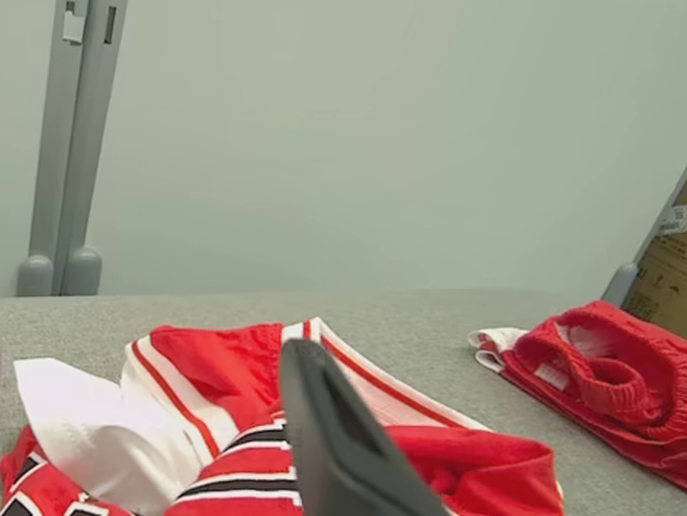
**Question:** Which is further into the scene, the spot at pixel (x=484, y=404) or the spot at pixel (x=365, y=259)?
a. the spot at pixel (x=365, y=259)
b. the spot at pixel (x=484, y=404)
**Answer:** a

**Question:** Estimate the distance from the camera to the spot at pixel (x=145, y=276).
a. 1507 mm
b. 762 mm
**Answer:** b

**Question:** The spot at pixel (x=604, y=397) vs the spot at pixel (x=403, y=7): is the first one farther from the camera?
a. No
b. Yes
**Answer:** a

